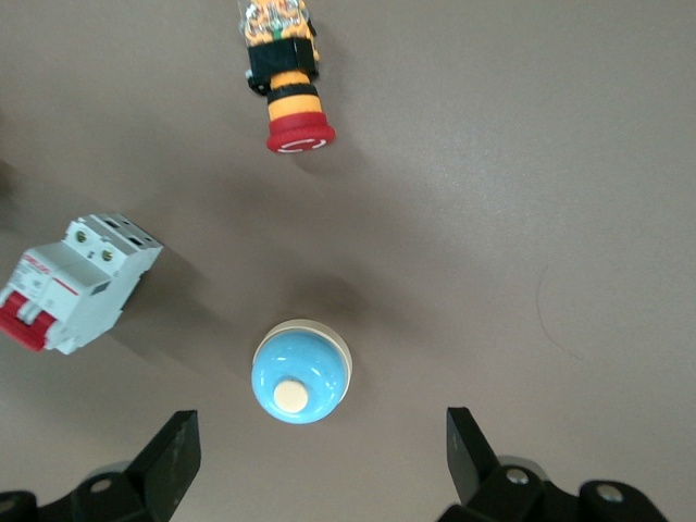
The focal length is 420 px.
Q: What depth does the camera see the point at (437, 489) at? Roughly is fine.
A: ~29 centimeters
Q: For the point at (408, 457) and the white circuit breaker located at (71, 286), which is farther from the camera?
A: the point at (408, 457)
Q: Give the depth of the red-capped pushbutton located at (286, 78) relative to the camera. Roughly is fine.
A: ~22 centimeters
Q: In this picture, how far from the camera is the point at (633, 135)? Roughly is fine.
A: ~23 centimeters
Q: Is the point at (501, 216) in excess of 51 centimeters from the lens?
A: no
